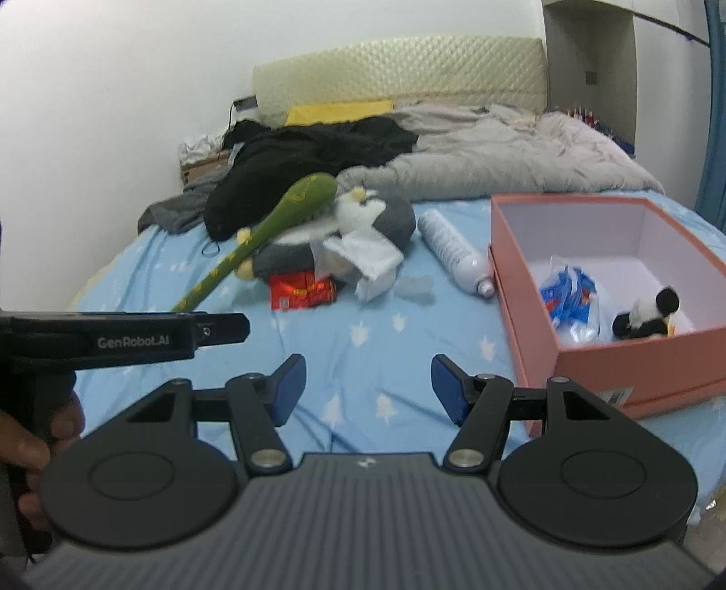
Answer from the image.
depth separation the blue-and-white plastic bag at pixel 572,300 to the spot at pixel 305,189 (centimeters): 17.5
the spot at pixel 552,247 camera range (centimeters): 50.7
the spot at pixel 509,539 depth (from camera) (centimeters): 3.5
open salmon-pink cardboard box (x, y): 635,363
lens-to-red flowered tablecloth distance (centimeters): Red flowered tablecloth not found.
